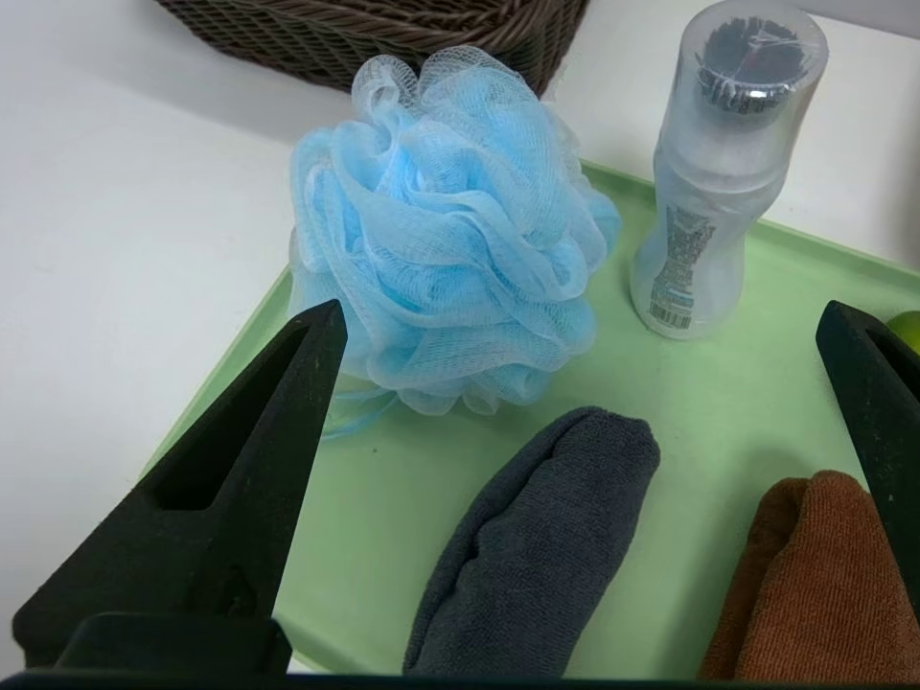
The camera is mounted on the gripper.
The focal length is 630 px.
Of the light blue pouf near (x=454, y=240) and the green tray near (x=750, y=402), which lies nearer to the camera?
the light blue pouf

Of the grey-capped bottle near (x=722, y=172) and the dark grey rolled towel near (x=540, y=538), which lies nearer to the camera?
the grey-capped bottle

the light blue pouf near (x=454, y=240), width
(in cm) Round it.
13cm

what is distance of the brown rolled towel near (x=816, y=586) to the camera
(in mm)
202mm

